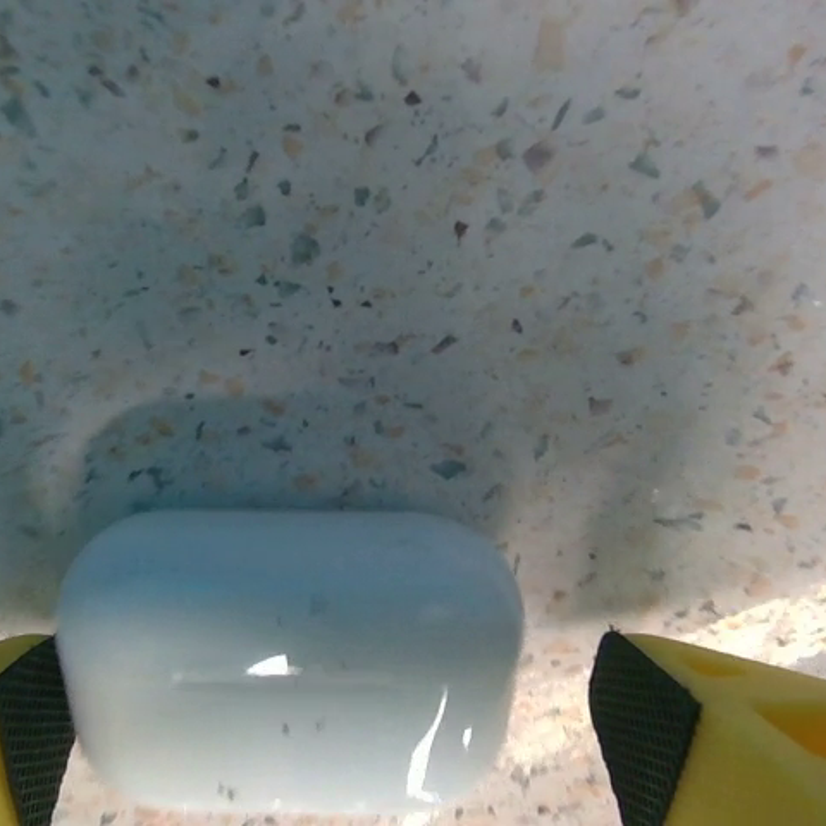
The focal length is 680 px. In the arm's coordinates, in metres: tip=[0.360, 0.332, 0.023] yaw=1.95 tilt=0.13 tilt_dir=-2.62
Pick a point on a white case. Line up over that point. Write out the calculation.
White case: pixel (288, 665)
Where the gripper would land: (334, 670)
Error right in the picture ≈ -0.006 m
Error up in the picture ≈ 0.010 m
Picture right, in the arm's axes = (cos(yaw), sin(yaw)) = (cos(1.95), sin(1.95)) = (-0.370, 0.929)
Picture up, in the arm's axes = (-sin(yaw), cos(yaw)) = (-0.929, -0.370)
Move = error right · picture right + error up · picture up = -0.006 · (-0.370, 0.929) + 0.010 · (-0.929, -0.370) = (-0.007, -0.009) m
New position = tip + move = (0.360, 0.332) + (-0.007, -0.009) = (0.353, 0.323) m
Length of the move = √((-0.007)² + (-0.009)²) = 0.011 m
Lined up already (within 0.02 m)? 0.011 < 0.02, so yes
